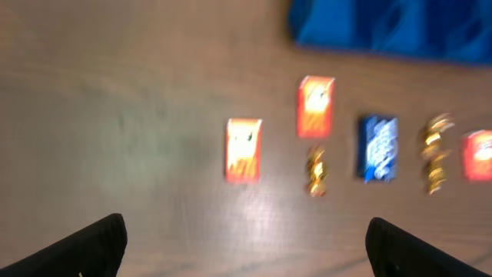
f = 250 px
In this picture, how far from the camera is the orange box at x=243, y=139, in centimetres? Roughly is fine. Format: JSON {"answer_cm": 29}
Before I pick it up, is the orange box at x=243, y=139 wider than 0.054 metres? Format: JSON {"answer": false}
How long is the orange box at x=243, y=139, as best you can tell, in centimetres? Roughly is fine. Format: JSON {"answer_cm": 7}
